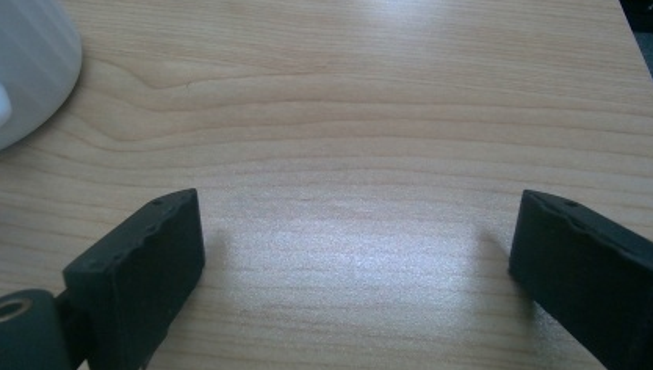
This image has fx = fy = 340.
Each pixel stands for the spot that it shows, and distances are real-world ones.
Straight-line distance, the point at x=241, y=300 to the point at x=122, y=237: 1.7 inches.
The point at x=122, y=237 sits 2.4 inches from the camera.
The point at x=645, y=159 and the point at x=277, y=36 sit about 5.7 inches from each other.
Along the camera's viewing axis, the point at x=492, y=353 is 3.6 inches out.
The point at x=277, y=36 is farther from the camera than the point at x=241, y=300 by 1.9 inches.
